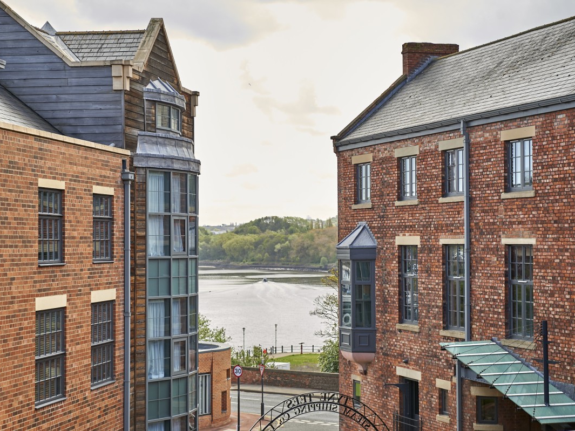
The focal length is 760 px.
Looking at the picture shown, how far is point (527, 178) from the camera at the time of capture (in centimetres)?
2064

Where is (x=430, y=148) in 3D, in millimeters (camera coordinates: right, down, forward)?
(4508, -2118, 24027)

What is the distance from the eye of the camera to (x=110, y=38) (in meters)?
24.8

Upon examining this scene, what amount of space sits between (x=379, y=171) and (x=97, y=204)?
1016cm

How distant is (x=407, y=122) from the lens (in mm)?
25565

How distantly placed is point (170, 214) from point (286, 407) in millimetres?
22189

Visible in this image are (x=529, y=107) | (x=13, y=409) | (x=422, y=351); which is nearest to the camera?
(x=13, y=409)

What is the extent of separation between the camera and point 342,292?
26635 mm

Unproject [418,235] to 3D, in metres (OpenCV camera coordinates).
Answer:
(4.21, 0.64, 24.40)

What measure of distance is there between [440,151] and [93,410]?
1273 cm

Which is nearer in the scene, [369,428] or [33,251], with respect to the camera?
[33,251]

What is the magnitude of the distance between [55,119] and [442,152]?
38.6 ft

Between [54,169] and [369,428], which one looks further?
[369,428]

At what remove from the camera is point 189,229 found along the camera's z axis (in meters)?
23.3

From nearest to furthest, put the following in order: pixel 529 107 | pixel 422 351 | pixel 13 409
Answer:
pixel 13 409
pixel 529 107
pixel 422 351

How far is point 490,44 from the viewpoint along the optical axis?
26.9 m

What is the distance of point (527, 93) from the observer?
21193mm

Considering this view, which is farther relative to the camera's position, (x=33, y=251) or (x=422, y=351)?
(x=422, y=351)

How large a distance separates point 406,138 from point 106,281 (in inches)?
427

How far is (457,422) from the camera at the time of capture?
22474mm

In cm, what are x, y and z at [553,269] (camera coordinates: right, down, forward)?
(681, 140, 1949)

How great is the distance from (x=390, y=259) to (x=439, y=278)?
248 centimetres

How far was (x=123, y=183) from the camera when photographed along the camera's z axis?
70.0 ft
